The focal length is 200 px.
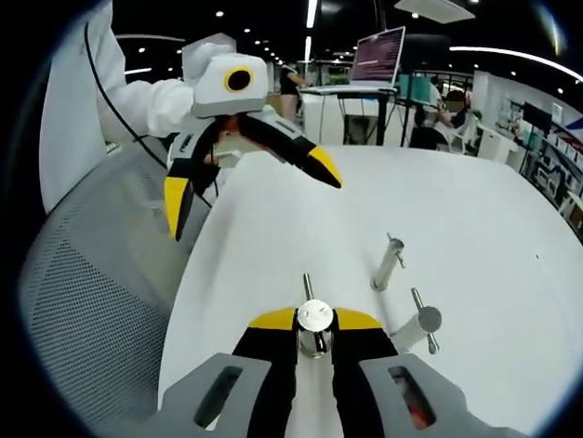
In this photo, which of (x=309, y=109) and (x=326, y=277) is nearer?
(x=326, y=277)

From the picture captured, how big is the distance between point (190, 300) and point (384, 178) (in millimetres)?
388

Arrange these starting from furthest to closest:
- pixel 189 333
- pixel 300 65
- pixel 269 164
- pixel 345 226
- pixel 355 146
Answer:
pixel 300 65 → pixel 355 146 → pixel 269 164 → pixel 345 226 → pixel 189 333

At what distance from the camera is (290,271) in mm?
210

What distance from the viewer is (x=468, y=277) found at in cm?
16.2

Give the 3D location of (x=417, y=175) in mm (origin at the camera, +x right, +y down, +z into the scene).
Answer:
(277, -100, 368)

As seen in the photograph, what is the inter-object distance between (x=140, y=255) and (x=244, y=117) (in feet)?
0.694

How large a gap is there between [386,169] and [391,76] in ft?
1.122

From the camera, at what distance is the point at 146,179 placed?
224mm

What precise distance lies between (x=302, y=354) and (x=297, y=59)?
603.3 cm

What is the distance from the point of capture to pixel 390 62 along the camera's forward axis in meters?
0.413

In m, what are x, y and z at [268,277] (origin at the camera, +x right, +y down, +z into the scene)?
(-0.025, 0.063, 0.205)

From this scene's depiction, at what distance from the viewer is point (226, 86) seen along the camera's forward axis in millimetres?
146

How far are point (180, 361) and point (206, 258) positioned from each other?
0.133 meters

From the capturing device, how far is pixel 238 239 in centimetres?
25.6

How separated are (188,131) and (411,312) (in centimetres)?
28.0

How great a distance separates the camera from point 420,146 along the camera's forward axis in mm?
1819

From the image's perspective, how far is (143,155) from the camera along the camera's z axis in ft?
0.725

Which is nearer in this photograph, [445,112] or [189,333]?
[189,333]

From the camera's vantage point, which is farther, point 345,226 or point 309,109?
point 309,109

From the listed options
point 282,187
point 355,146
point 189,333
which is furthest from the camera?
point 355,146

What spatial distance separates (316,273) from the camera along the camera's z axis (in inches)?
8.03

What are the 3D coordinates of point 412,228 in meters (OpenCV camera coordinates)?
(0.171, 0.013, 0.243)
